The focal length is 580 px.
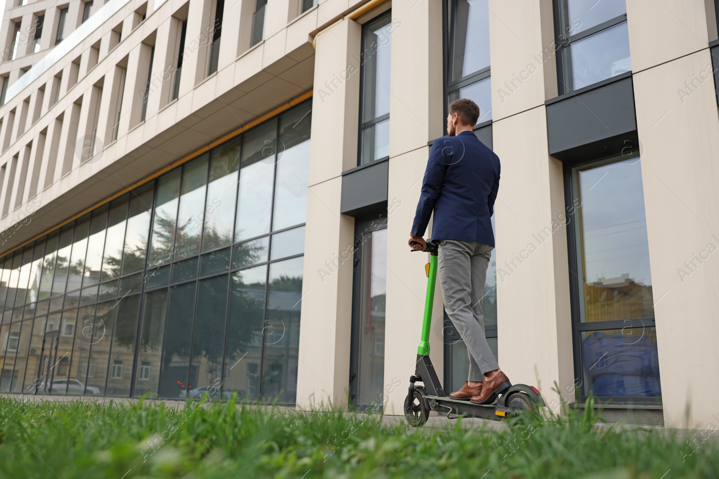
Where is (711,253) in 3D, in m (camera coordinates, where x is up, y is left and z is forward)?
(-0.12, -3.03, 4.97)

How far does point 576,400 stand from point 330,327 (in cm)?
360

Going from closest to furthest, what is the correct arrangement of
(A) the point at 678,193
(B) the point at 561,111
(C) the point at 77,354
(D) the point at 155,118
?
(A) the point at 678,193
(B) the point at 561,111
(D) the point at 155,118
(C) the point at 77,354

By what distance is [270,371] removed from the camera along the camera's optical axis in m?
10.2

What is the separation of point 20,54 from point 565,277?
104ft

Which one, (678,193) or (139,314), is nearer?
(678,193)

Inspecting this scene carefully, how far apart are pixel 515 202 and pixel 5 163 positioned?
79.5 feet

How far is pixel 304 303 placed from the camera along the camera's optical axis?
8742 mm

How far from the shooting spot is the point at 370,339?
825cm

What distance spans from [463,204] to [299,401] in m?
5.15

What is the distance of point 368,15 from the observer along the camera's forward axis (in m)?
9.40

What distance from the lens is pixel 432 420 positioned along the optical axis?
4.36 m

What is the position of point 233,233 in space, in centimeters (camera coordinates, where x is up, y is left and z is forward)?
(12, 270, 1231)

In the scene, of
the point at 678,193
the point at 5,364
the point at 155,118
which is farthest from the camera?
the point at 5,364

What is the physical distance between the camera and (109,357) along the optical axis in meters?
15.6

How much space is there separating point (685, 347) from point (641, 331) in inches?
28.6

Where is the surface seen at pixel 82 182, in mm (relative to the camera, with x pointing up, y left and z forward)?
(1644, 7979, 16641)

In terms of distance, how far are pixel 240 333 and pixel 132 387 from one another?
5.06 m

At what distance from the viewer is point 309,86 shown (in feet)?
36.5

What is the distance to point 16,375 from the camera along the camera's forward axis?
21.8 meters

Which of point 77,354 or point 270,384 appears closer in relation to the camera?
point 270,384

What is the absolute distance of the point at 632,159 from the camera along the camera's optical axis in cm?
610

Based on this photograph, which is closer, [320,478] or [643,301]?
[320,478]
